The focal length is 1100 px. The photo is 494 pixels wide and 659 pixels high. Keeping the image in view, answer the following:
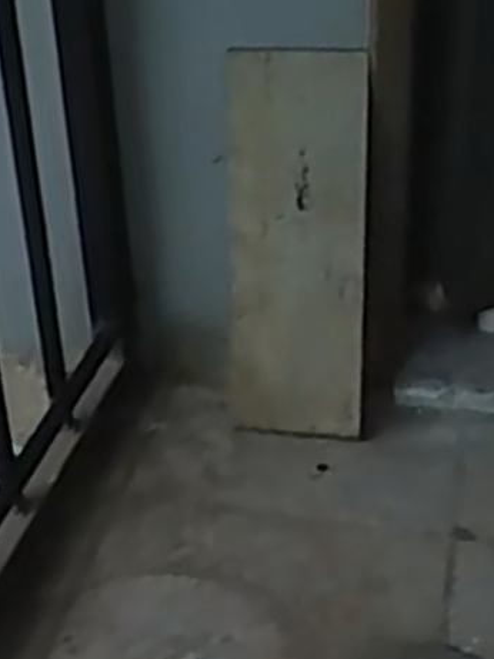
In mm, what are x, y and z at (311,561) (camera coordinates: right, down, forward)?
(54, 193, 928)

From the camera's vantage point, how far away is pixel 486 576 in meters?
0.887

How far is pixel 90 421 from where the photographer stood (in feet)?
3.383

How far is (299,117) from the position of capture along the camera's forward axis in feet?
3.079

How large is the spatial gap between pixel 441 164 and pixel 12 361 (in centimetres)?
48.6

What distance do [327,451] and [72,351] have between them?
0.265 metres

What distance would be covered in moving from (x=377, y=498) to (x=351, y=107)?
344 millimetres

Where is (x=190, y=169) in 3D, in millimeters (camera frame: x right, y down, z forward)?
(-51, -146, 992)

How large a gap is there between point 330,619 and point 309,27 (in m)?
0.479

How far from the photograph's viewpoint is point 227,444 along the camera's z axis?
1047 mm

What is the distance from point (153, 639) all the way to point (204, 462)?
22.0 centimetres

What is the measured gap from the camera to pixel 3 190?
0.884 meters

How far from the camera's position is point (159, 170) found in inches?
39.70

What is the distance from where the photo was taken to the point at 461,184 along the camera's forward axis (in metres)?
1.008

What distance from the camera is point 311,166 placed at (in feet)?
3.115

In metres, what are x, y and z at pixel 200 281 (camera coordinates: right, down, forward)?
(-0.044, -0.046, 1.040)

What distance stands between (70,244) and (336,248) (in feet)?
0.824

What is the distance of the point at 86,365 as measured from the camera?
1030 millimetres
